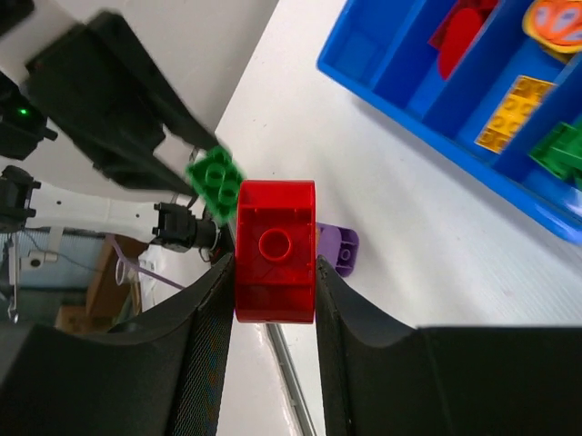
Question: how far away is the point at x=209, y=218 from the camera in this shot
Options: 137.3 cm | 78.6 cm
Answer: 78.6 cm

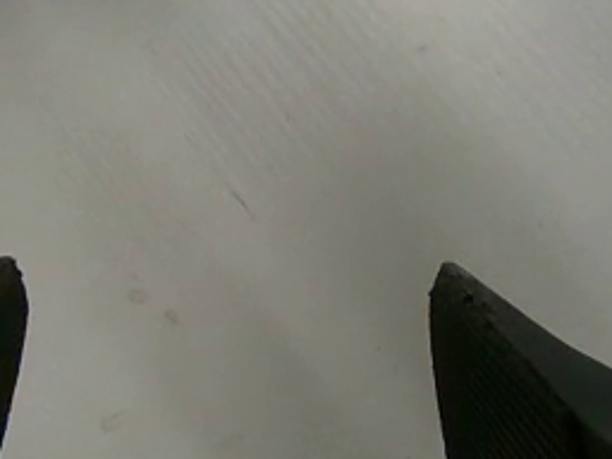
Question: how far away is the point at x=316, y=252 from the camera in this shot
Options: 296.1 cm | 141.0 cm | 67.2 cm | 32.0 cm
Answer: 32.0 cm

